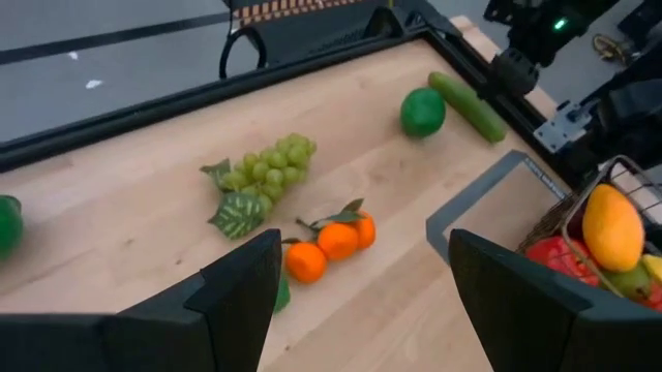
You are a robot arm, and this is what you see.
State the position of the mango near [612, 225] relative to the fingertips of the gripper as x, y, z values in millimetres, with the camera axes being x right, y down, z forward.
Answer:
321, 24, 283
